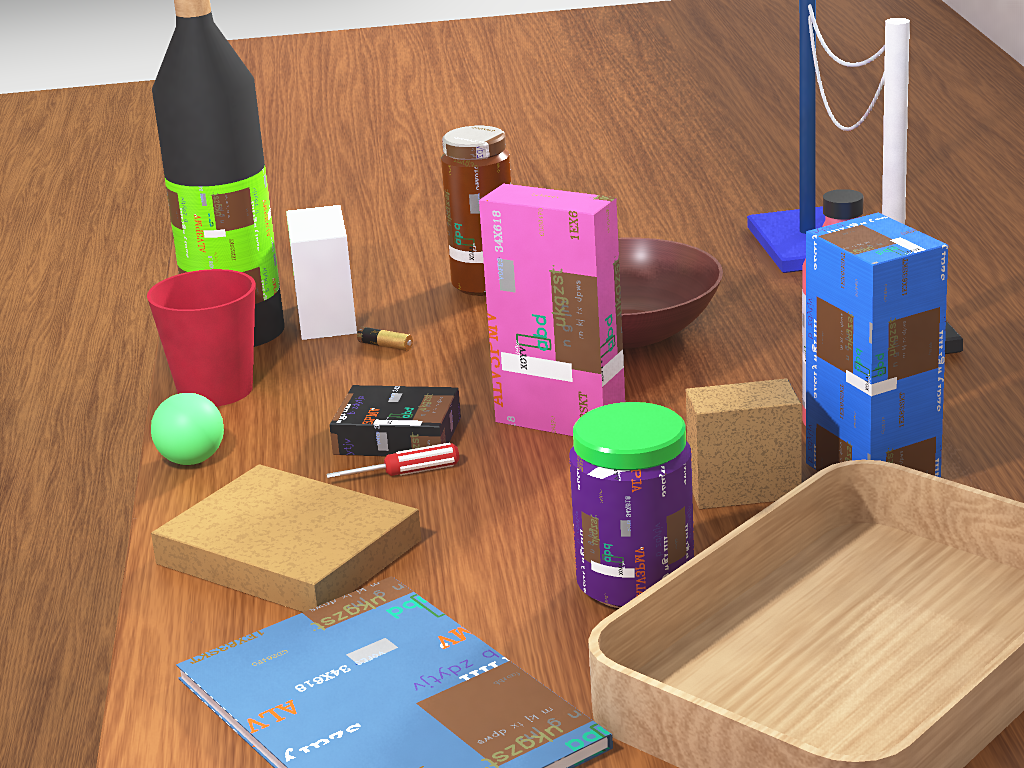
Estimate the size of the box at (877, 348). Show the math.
Actual size ≈ 17.8 cm
Endpoints: (877, 213), (877, 459)
Size in pixels = 459 - 213 = 246 px
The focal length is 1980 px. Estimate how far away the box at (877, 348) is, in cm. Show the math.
Depth = focal length * actual size / size in pixels = 1980 * 17.8 / 246 = 143.3 cm
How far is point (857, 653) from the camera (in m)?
1.260
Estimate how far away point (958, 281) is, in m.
1.801
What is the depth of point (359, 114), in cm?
237.7
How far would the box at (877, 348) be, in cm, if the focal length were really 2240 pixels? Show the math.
Depth = focal length * actual size / size in pixels = 2240 * 17.8 / 246 = 162.1 cm
